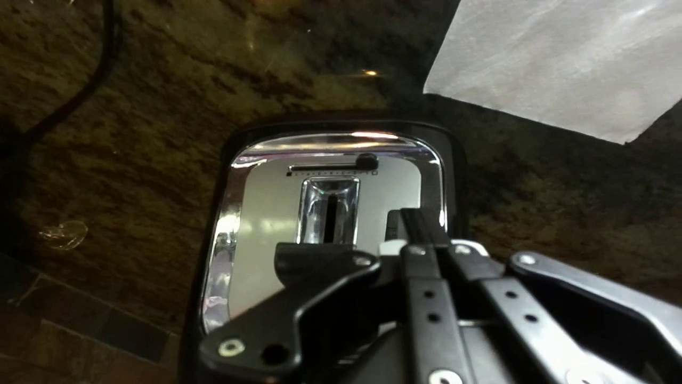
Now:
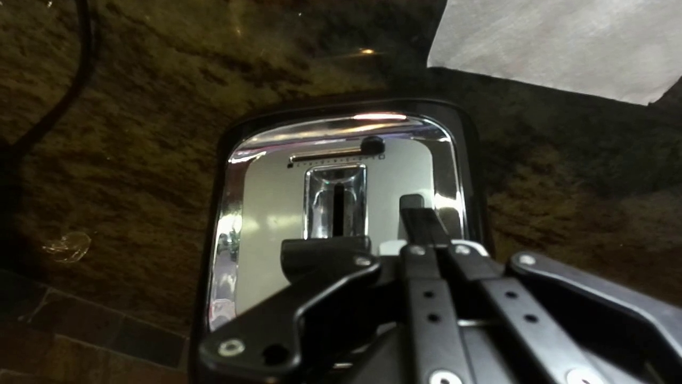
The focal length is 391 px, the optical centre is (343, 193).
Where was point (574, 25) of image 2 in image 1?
[559, 67]
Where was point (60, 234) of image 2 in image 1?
[58, 222]
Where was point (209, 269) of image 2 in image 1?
[205, 266]
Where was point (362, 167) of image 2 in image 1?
[356, 181]
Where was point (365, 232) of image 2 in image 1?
[354, 242]
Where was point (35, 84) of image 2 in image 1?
[54, 77]
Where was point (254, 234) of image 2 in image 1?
[250, 236]
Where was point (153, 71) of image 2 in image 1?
[167, 75]
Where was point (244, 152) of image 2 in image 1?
[246, 158]
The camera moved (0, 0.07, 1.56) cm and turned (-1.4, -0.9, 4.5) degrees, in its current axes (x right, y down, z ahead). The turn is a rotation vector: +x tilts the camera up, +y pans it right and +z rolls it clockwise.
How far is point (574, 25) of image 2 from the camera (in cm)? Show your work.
Match in image 1: (559, 67)
Lens distortion: small
Without the rotation = (559, 67) rotated by (1.4, 0.9, -4.5) degrees = (558, 38)
Disparity in x = 558 - 574 = -16 px
Pixels from centre = 558 - 343 = 215 px
Depth = (focal length × move right - pixels from centre × move ahead) / disparity = (391 × 0 - 215 × 1.56) / (-16) = (0 - 335.4) / (-16) = -335.4 / (-16) = 21.0 cm
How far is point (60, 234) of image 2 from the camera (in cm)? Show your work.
Match in image 1: (58, 222)
Lens distortion: small
Without the rotation = (58, 222) rotated by (1.4, 0.9, -4.5) degrees = (71, 234)
Disparity in x = 71 - 60 = 11 px
Pixels from centre = 71 - 343 = -272 px
Depth = (focal length × move right - pixels from centre × move ahead) / disparity = (391 × 0 - (-272) × 1.56) / 11 = (0 - (-424.32)) / 11 = 424.32 / 11 = 38.6 cm
